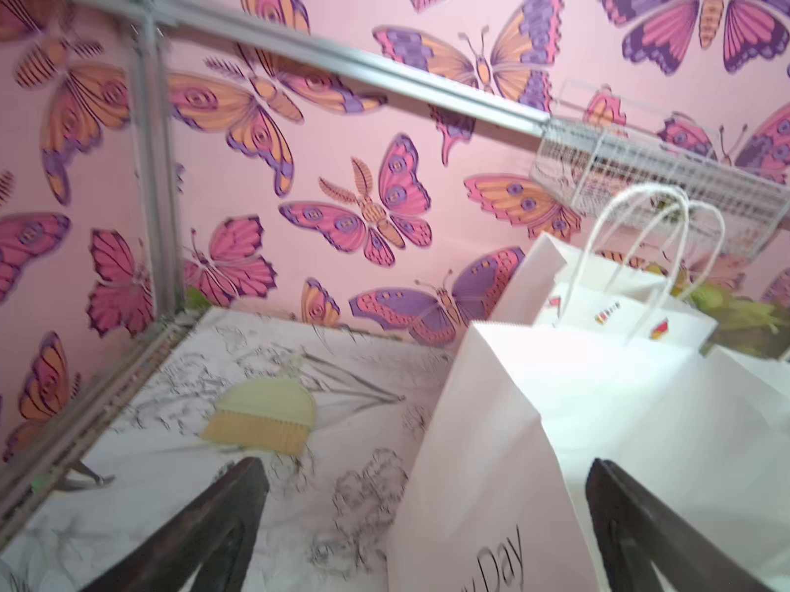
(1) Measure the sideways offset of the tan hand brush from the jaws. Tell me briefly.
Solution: About 0.211 m left, I think.
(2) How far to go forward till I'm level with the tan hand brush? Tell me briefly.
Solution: Approx. 0.255 m.
